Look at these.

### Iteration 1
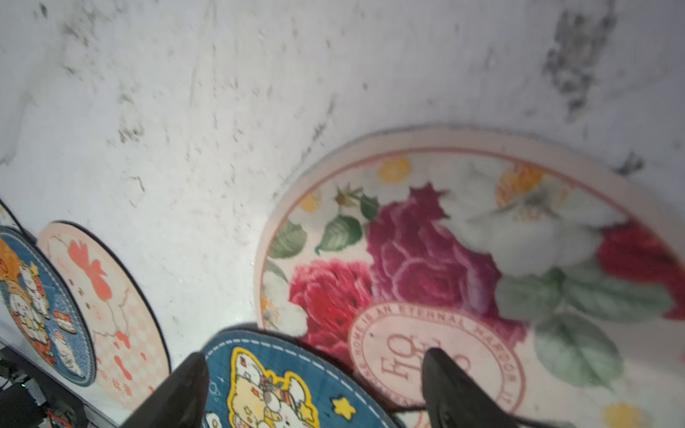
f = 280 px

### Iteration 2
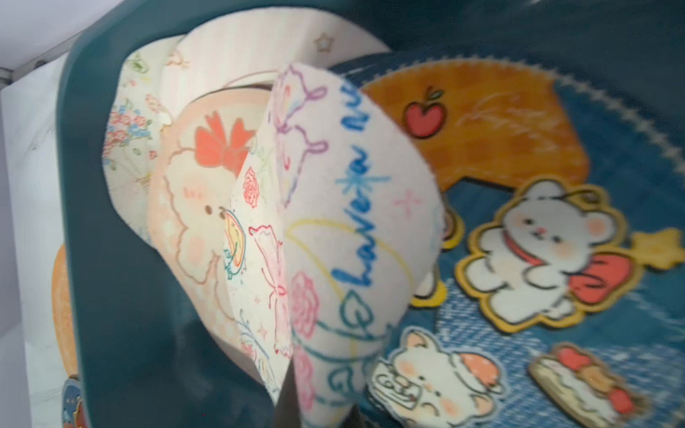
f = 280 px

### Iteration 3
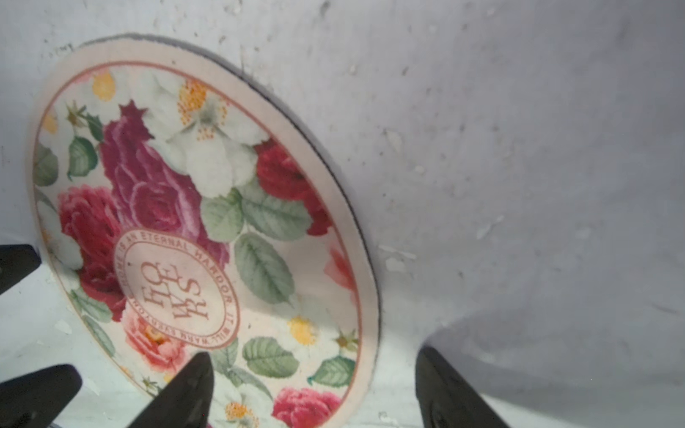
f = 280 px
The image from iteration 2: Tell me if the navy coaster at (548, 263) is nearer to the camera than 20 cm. Yes
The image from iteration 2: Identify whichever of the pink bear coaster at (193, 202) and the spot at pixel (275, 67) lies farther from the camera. The pink bear coaster at (193, 202)
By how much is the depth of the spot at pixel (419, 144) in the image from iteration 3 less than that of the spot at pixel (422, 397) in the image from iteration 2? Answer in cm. 6.7 cm
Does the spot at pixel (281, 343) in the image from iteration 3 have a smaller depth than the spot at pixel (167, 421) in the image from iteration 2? Yes
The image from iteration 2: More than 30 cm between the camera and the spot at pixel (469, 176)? No
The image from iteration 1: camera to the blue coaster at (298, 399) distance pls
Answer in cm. 16.6 cm
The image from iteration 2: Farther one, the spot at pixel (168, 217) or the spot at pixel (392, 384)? The spot at pixel (168, 217)
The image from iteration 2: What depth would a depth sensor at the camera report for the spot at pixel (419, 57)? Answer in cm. 12.4 cm
